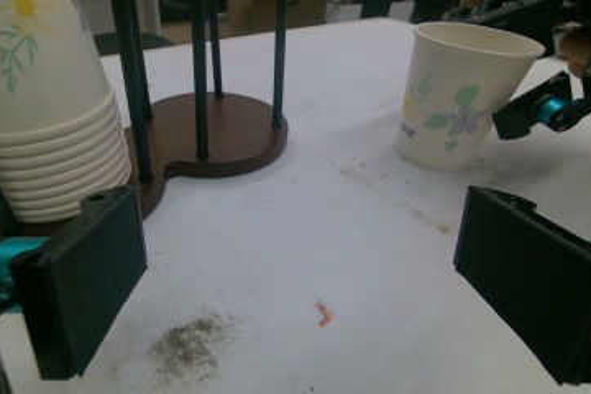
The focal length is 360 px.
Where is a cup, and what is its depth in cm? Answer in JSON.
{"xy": [471, 61], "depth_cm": 19.2}
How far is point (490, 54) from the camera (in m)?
0.187
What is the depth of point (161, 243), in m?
0.170
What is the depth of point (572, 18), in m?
0.222
